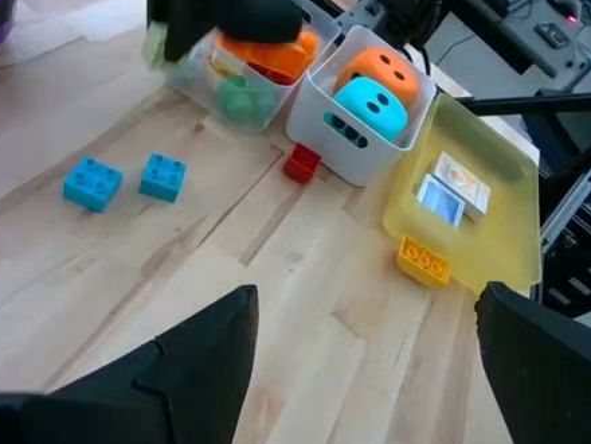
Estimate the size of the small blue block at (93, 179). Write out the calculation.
True span ≈ 3.6 cm
Edge pixels: (82, 205), (101, 163)
Span in pixels = √((101 − 82)² + (205 − 163)²) = 46 px
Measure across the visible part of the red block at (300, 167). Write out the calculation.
True span ≈ 4.0 cm
Edge pixels: (293, 179), (311, 149)
Span in pixels = √((311 − 293)² + (179 − 149)²) = 35 px
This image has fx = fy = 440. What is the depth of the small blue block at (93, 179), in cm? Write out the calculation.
Depth = focal length × true span / span in pixels = 440 × 3.6 / 46 = 34.4 cm
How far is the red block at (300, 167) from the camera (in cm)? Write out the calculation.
Depth = focal length × true span / span in pixels = 440 × 4.0 / 35 = 50.3 cm
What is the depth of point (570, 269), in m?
0.76
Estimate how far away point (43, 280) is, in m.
0.30
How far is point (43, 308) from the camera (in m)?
0.29
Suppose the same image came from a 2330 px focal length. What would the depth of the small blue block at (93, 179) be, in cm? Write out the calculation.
Depth = focal length × true span / span in pixels = 2330 × 3.6 / 46 = 182.3 cm
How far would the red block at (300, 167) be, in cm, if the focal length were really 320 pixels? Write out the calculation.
Depth = focal length × true span / span in pixels = 320 × 4.0 / 35 = 36.6 cm
